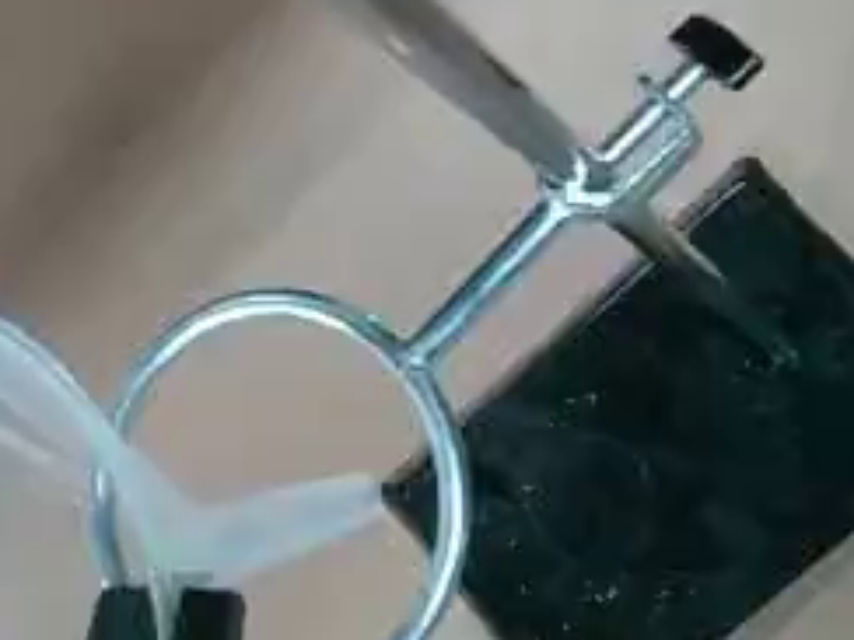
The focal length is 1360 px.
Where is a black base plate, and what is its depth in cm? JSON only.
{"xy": [666, 473], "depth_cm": 52.8}
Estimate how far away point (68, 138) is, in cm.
70.7
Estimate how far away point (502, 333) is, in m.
0.580
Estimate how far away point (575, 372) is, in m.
0.552
